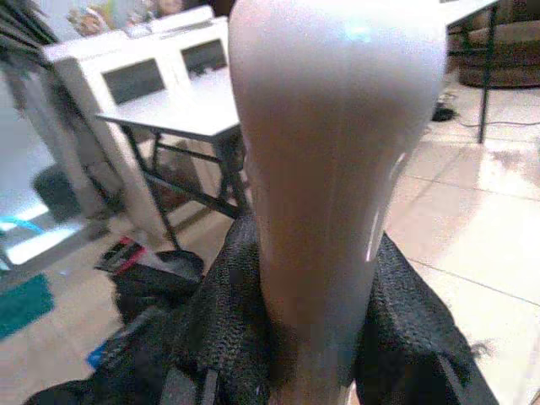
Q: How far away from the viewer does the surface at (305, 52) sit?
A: Estimated at 5.8 centimetres.
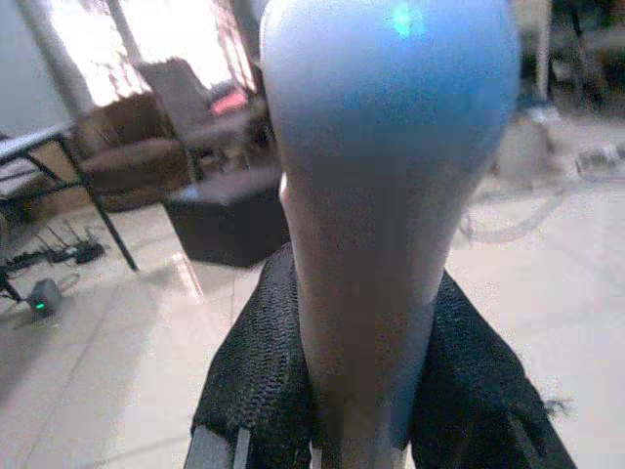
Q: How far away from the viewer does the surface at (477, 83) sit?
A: Estimated at 5.0 centimetres.
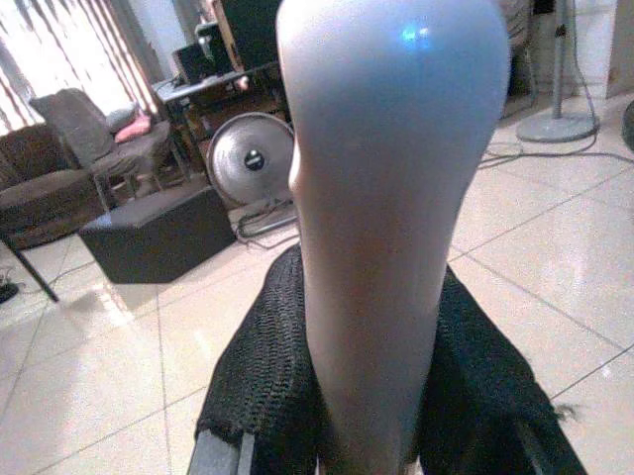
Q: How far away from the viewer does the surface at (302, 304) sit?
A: Estimated at 6.3 centimetres.
